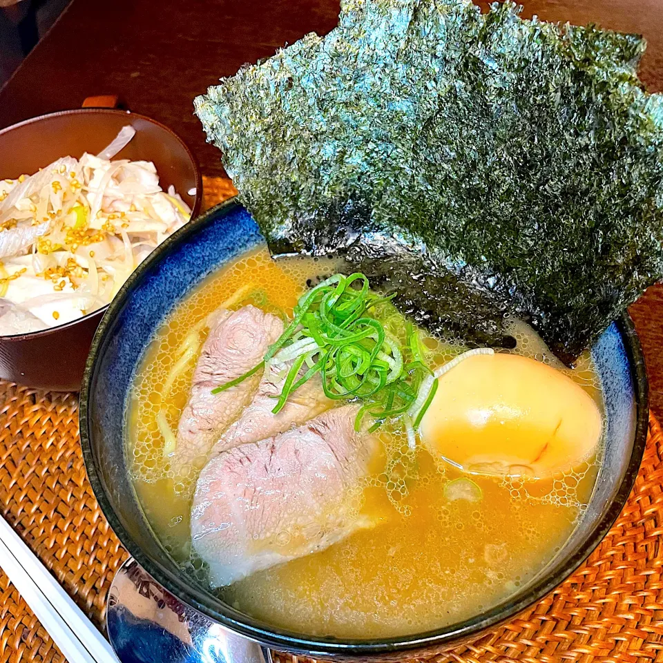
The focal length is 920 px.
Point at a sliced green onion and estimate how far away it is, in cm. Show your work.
Pixel: (351, 355)
Opposite edges: (293, 320), (430, 400)
Apparent size = sqrt((430 - 293)**2 + (400 - 320)**2) = 159 px
Actual size ~ 5.6 cm
Distance = focal length * actual size / apparent size = 920 * 5.6 / 159 = 32.4 cm
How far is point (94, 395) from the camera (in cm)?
29.9
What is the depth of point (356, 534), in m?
0.30
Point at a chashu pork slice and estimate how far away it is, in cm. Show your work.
Pixel: (280, 496)
Opposite edges: (197, 554), (369, 435)
Apparent size = sqrt((369 - 197)**2 + (554 - 435)**2) = 209 px
Actual size ~ 6.8 cm
Distance = focal length * actual size / apparent size = 920 * 6.8 / 209 = 29.9 cm
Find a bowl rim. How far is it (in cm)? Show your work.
Pixel: (324, 641)
Opposite edges: (83, 451), (585, 554)
Apparent size = sqrt((585 - 83)**2 + (554 - 451)**2) = 512 px
Actual size ~ 14.5 cm
Distance = focal length * actual size / apparent size = 920 * 14.5 / 512 = 26.1 cm
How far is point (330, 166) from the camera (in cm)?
34.0
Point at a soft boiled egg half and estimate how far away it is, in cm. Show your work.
Pixel: (510, 417)
Opposite edges: (426, 411), (600, 425)
Apparent size = sqrt((600 - 426)**2 + (425 - 411)**2) = 175 px
Actual size ~ 5.8 cm
Distance = focal length * actual size / apparent size = 920 * 5.8 / 175 = 30.5 cm
